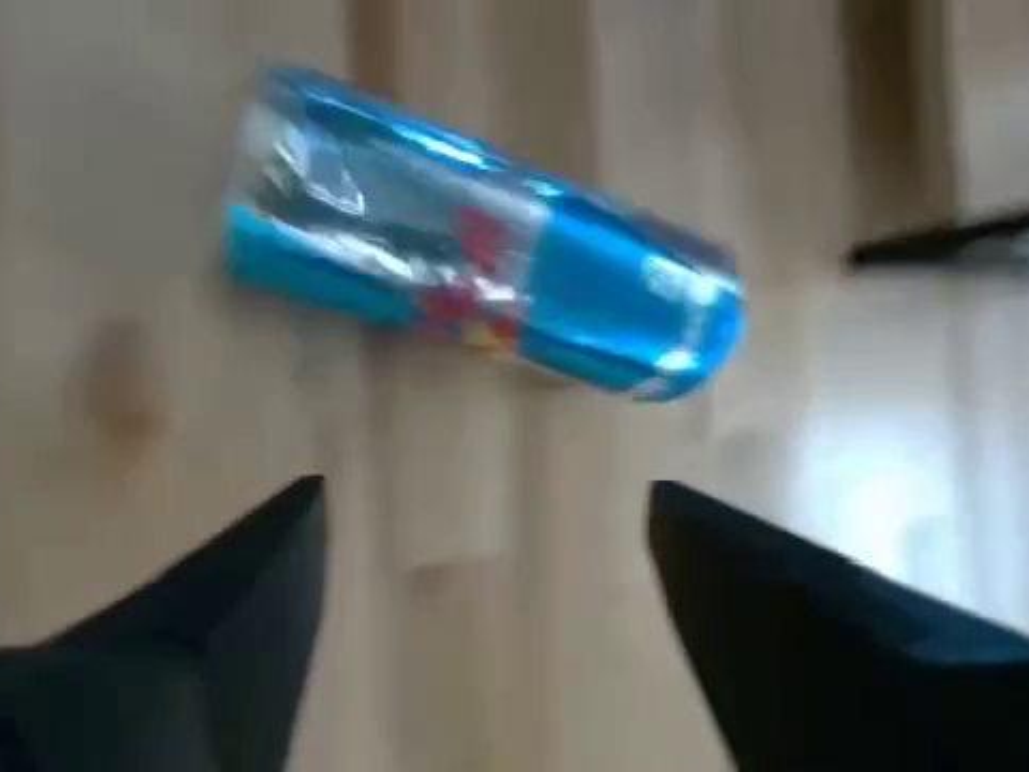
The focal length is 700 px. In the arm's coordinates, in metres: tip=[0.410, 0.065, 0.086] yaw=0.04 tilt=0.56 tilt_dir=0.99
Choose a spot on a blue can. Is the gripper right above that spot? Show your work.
Blue can: pixel (395, 226)
Going straight down, the gripper lands at: (362, 481)
Offset right in the image ~ -0.005 m (as if seen from straight overhead; perspective puts the point's pixel right of the landing spot)
Offset up in the image ~ 0.059 m
Image right, in the arm's axes = (cos(yaw), sin(yaw)) = (cos(0.04), sin(0.04)) = (0.999, 0.040)
Image up, in the arm's axes = (-sin(yaw), cos(yaw)) = (-0.040, 0.999)
Move = offset right * image right + offset up * image up = -0.005 * (0.999, 0.040) + 0.059 * (-0.040, 0.999) = (-0.007, 0.059) m
New position = tip + move = (0.410, 0.065) + (-0.007, 0.059) = (0.403, 0.124) m
Distance to move = sqrt((-0.007)**2 + 0.059**2) = 0.059 m
Lined up (within 0.02 m)? 0.059 >= 0.02, so no
